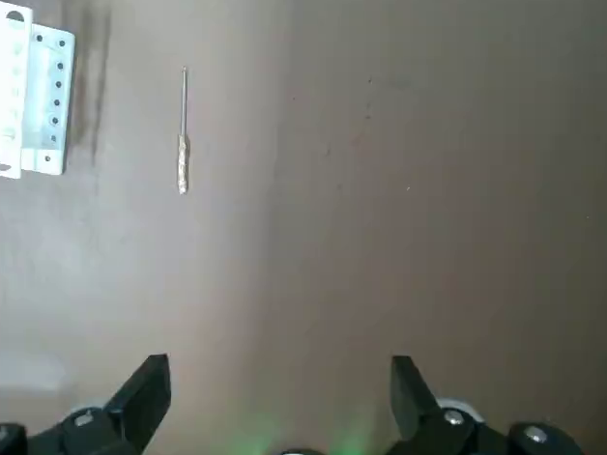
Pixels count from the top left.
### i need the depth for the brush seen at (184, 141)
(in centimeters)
60.1 centimeters

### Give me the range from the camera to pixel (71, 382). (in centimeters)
67.5 centimeters

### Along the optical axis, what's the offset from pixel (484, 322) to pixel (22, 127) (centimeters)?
-13.6 centimeters

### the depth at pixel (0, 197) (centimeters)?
61.7 centimeters

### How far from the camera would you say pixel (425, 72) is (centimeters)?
58.4 centimeters

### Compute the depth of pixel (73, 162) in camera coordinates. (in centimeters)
60.7 centimeters

